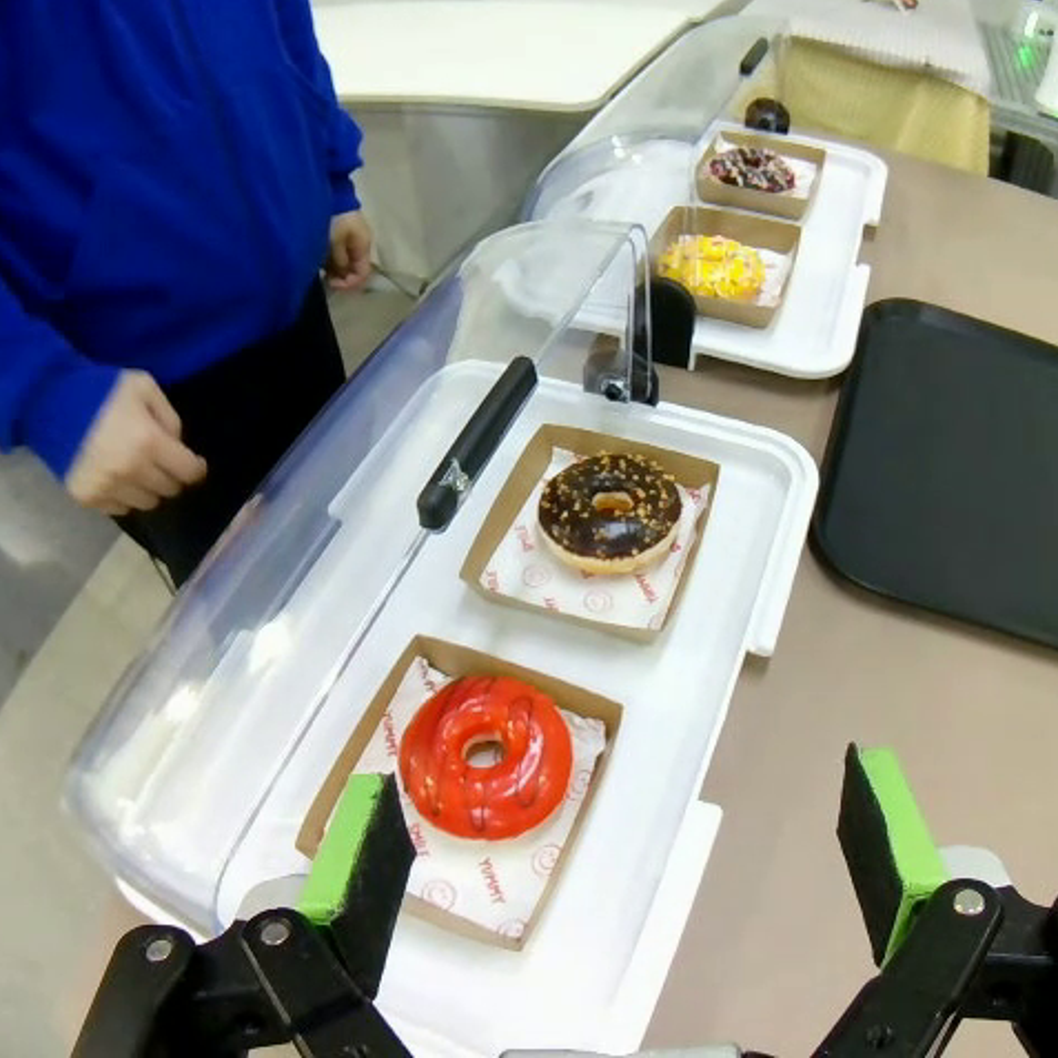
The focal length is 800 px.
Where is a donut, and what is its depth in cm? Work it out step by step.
Position in the image: (500, 801)
Edges: (400, 758), (571, 758)
Size in the image = 571 − 400 = 171 px
True size ≈ 9.0 cm
Depth = focal length × true size ÷ size in the image = 800 × 9.0 ÷ 171 = 42.1 cm
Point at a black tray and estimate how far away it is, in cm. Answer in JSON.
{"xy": [977, 502], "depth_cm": 54.7}
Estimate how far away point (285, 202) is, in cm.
63.9
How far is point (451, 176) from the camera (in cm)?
186.5
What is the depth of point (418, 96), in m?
1.081
